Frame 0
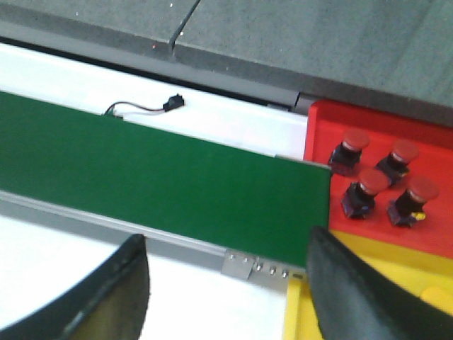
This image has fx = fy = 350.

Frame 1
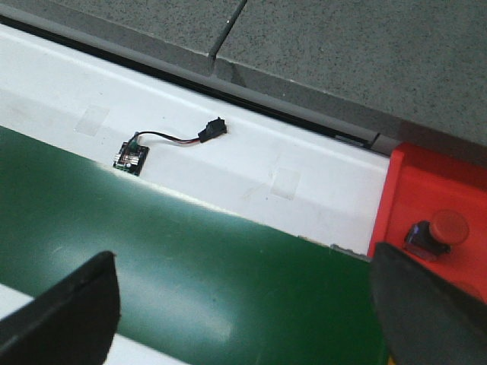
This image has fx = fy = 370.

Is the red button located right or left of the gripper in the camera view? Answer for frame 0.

Right.

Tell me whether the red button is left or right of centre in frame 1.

Right.

